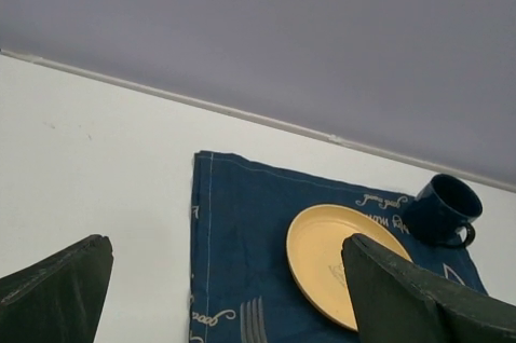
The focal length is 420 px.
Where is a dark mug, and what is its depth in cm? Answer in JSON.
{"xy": [446, 208], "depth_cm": 62.3}
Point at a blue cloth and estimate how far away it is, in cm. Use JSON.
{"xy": [246, 201], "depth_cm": 60.1}
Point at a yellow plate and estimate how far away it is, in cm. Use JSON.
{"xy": [318, 230], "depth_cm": 60.3}
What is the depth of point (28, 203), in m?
0.49
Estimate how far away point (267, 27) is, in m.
0.65
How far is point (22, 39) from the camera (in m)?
0.66
